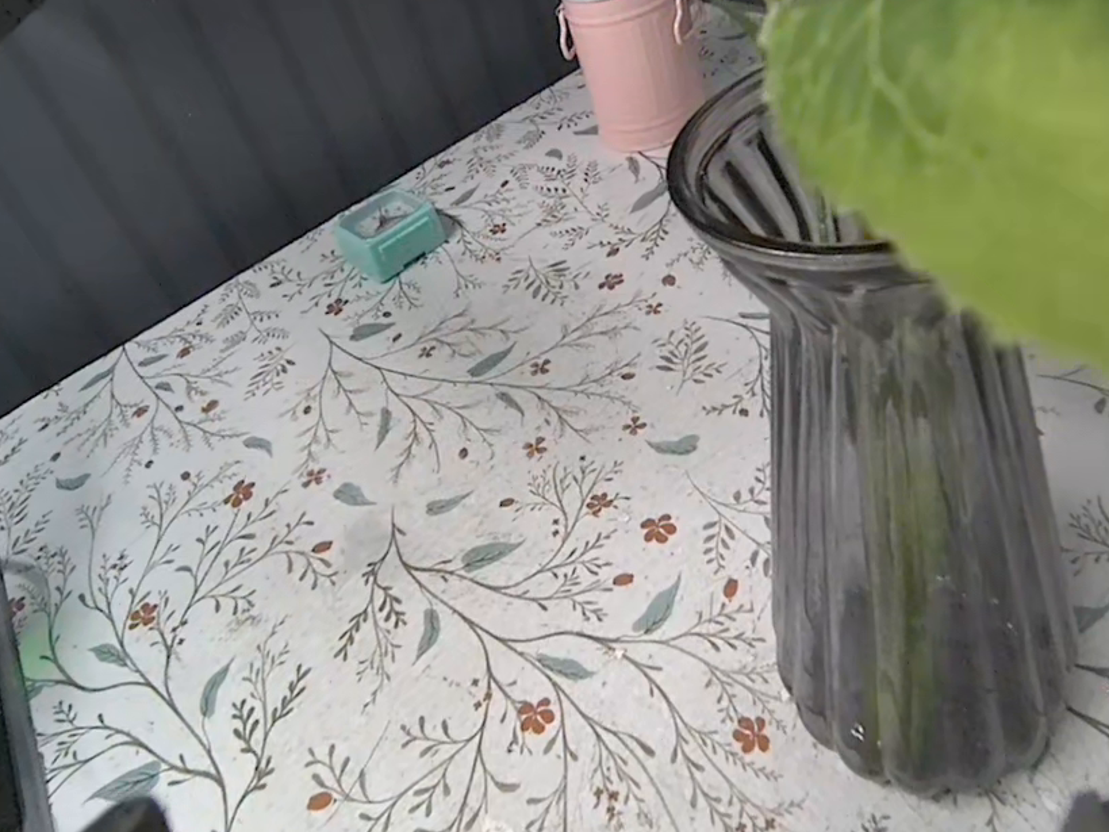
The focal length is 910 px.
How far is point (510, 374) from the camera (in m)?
0.54
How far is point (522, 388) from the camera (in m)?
0.53
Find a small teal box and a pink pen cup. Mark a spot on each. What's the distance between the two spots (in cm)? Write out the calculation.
Small teal box: pixel (394, 226), depth ≈ 65.7 cm
Pink pen cup: pixel (629, 34), depth ≈ 65.9 cm
Gap in the image plane ≈ 21.4 cm
Depth gap = 65.9 - 65.7 = 0.2 cm
Straight-line distance = sqrt(gap in the image plane^2 + depth gap^2) = sqrt(21.4^2 + 0.2^2) = 21.4 cm
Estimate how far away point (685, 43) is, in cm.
67.9
